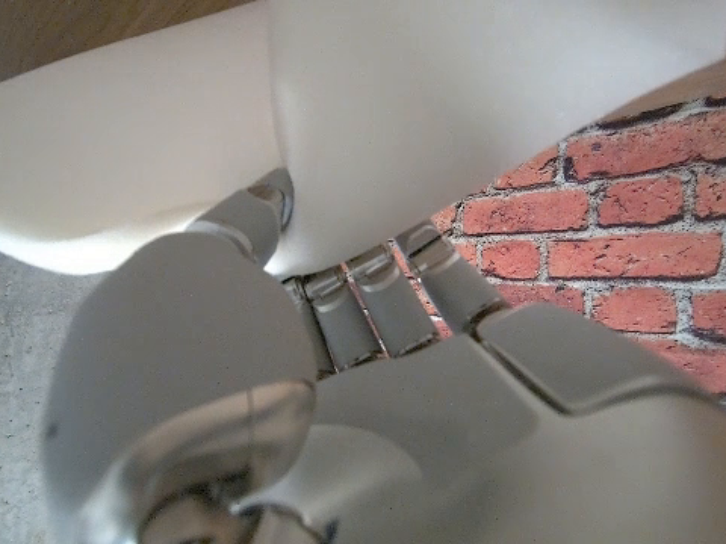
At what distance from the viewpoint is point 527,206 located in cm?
59.3

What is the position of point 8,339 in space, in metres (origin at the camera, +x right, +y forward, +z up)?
(-0.735, 0.601, -0.128)

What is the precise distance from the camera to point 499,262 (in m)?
0.61

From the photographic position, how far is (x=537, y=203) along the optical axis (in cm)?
58.6

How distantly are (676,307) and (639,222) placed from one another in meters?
0.11

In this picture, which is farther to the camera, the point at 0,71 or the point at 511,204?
the point at 511,204

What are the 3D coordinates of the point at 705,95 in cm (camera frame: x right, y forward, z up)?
(42.0, 48.9, 20.1)

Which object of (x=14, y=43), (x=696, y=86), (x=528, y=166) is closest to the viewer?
(x=14, y=43)

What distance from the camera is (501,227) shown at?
0.61 metres

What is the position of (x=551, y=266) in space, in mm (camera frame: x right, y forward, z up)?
(289, 575, 7)

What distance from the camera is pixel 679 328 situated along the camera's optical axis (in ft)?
1.65

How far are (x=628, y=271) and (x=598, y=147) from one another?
0.17m

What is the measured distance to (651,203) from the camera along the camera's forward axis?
1.701 ft

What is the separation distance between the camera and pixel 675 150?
1.664 ft

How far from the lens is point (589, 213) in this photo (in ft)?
1.81

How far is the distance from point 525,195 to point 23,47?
666 millimetres

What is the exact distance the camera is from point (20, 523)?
60.9 cm

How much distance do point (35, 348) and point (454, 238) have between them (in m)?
0.90

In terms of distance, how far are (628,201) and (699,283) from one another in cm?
12.4

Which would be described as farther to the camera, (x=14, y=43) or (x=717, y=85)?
(x=717, y=85)

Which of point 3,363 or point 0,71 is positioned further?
point 3,363

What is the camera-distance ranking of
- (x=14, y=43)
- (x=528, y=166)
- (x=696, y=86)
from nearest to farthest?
(x=14, y=43), (x=696, y=86), (x=528, y=166)

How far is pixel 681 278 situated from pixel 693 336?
69 mm
